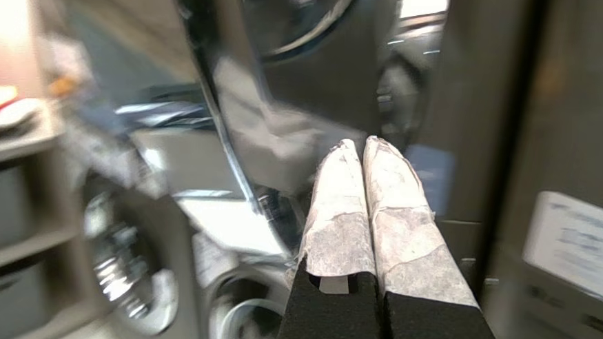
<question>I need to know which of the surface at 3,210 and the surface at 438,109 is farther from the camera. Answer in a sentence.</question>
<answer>Between the surface at 438,109 and the surface at 3,210, the one that lies farther from the camera is the surface at 3,210.</answer>
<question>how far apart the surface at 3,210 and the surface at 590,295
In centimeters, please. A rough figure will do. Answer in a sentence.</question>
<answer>The estimated distance from the surface at 590,295 to the surface at 3,210 is 179 cm.</answer>
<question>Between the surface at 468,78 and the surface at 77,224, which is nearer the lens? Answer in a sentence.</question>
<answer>From the camera's viewpoint, the closer of the surface at 77,224 and the surface at 468,78 is the surface at 468,78.</answer>
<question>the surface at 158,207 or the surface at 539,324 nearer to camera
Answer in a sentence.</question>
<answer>In the comparison between the surface at 158,207 and the surface at 539,324, the closer to the camera is the surface at 539,324.</answer>
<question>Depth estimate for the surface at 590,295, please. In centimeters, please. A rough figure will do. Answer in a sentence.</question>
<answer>From the lens, the surface at 590,295 is about 46 cm away.</answer>
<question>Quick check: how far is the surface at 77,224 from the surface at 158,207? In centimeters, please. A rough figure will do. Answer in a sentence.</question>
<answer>The Euclidean distance from the surface at 77,224 to the surface at 158,207 measures 60 cm.</answer>
